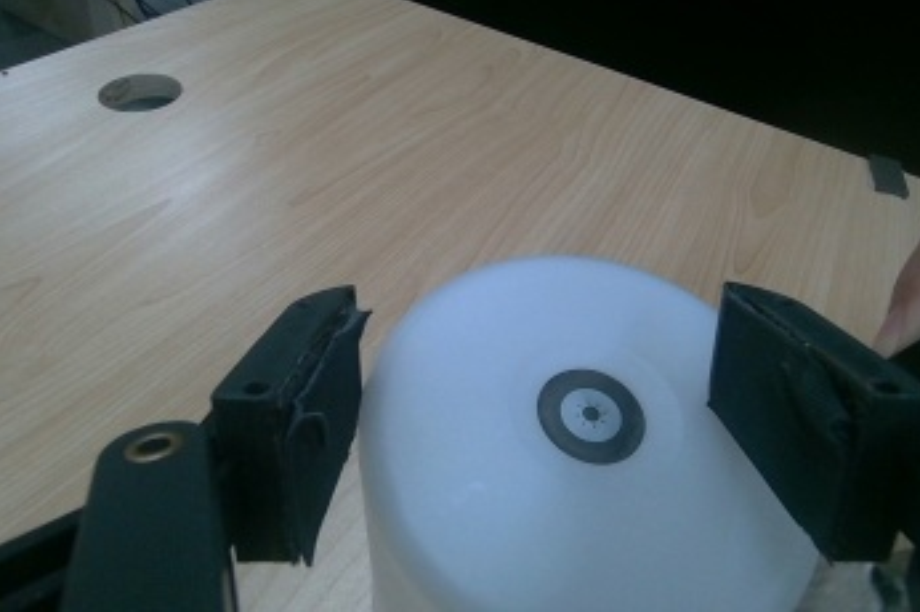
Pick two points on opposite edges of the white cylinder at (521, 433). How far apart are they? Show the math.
Real span ≈ 5.7 cm
Edge pixels: (360, 433), (727, 433)
Span in pixels = 727 - 360 = 367 px
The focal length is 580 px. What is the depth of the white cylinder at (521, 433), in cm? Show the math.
Depth = focal length · real span / span in pixels = 580 · 5.7 / 367 = 9.0 cm
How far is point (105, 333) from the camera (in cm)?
24.1
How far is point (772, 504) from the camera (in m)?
0.082
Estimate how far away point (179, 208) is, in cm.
29.8
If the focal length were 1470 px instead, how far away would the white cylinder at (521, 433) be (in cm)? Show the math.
Depth = focal length · real span / span in pixels = 1470 · 5.7 / 367 = 22.8 cm
